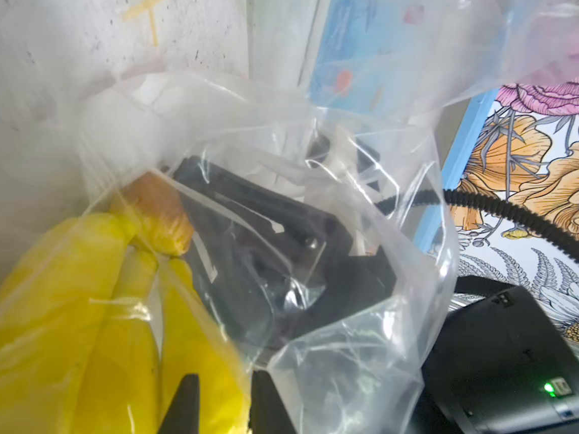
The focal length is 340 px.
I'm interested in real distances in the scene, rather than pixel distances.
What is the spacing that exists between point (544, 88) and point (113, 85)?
2.142ft

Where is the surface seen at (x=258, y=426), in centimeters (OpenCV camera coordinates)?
(-0.7, 4.2, 7.6)

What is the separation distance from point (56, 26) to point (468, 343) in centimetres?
22.8

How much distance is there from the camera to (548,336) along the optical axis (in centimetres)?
18.7

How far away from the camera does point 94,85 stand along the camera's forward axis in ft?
0.348

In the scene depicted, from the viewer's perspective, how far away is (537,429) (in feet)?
0.625

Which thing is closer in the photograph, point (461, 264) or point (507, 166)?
point (507, 166)

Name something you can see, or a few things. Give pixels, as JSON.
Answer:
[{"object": "banana", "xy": [70, 355]}, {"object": "brown-tipped stem", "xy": [162, 208]}]

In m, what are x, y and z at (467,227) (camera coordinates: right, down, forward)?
(0.378, 0.018, 0.828)

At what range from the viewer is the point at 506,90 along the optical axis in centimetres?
59.6

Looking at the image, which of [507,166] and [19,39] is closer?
[19,39]

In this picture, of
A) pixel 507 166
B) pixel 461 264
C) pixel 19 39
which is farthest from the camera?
pixel 461 264

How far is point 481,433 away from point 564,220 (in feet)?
2.249

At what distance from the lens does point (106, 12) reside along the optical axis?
102 millimetres

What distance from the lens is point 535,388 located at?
184mm

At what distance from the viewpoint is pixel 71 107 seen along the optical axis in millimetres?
99

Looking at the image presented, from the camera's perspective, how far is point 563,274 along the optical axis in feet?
2.760
